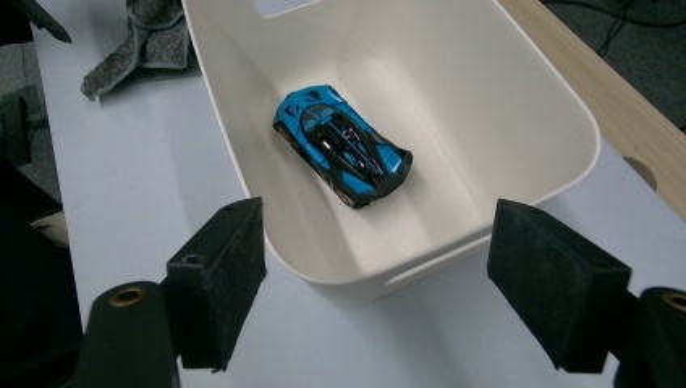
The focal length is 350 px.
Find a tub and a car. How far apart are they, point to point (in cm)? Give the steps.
Tub: pixel (486, 97), depth ≈ 26.9 cm
Car: pixel (343, 146), depth ≈ 31.3 cm
Offset across the image ≈ 11.4 cm
Depth offset = 31.3 - 26.9 = 4.4 cm
Straight-line distance = √(offset across the image² + depth offset²) = √(11.4² + 4.4²) = 12.2 cm
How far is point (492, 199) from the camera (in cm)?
30.1
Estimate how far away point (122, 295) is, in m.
0.06
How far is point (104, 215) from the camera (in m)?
0.34
